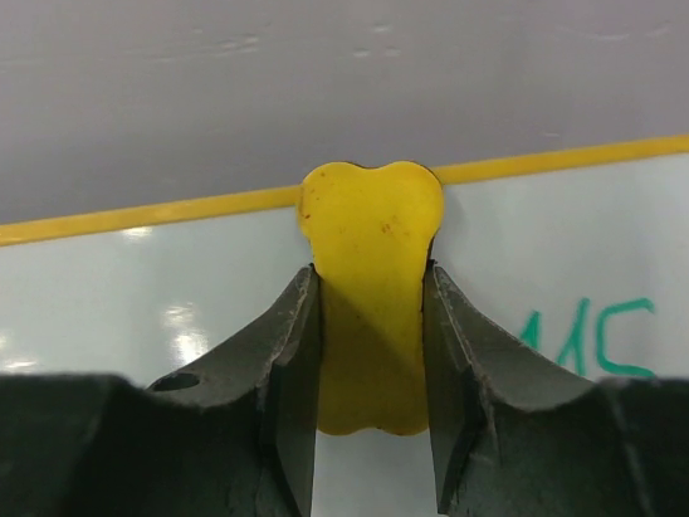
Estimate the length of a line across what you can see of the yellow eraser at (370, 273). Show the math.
Real size ≈ 6.6 cm
Endpoints: (370, 169), (370, 427)
Size in pixels = 427 - 169 = 258 px
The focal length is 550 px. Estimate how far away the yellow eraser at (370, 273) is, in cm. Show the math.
Distance from the camera = focal length * real size / size in pixels = 550 * 6.6 / 258 = 14.1 cm
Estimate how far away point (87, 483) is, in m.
0.03
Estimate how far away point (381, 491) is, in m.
0.16
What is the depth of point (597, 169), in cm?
16.1
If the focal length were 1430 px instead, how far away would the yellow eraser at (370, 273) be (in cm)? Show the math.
Distance from the camera = focal length * real size / size in pixels = 1430 * 6.6 / 258 = 36.6 cm
